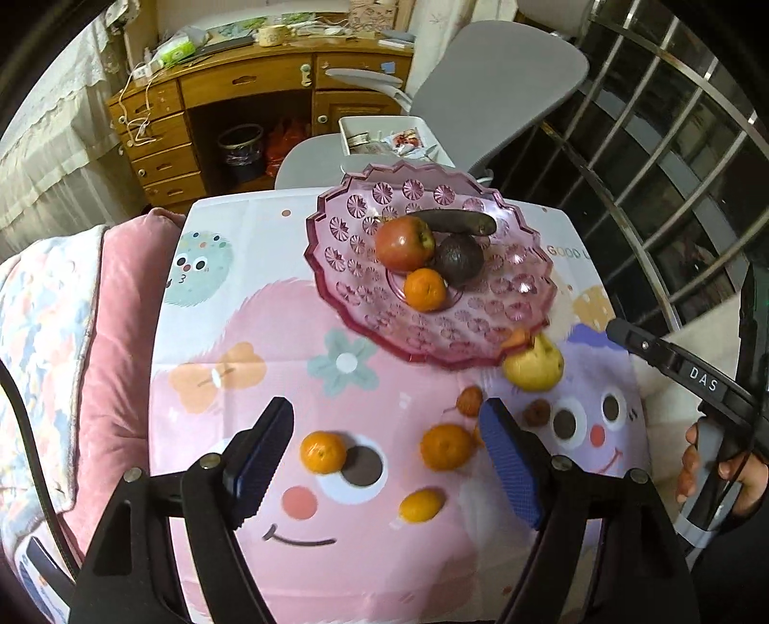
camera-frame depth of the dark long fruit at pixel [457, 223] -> 307 mm.
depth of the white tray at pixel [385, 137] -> 741 mm.
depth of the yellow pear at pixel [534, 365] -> 263 mm.
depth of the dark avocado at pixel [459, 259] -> 304 mm.
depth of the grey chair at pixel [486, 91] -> 455 mm.
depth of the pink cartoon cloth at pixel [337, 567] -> 207 mm.
